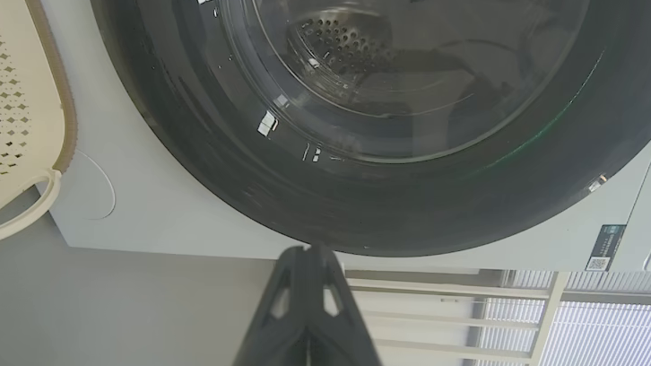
Depth comparison of point column 203, row 247 and point column 343, row 15: the farther is point column 203, row 247.
The Euclidean distance from point column 197, row 335 to point column 142, row 65 measures 779 millimeters.
Measured from the camera, point column 197, row 335 sits behind point column 197, row 187 by 508 millimeters.
Between point column 99, row 201 and point column 142, row 65, the one that comes first in depth is point column 142, row 65.
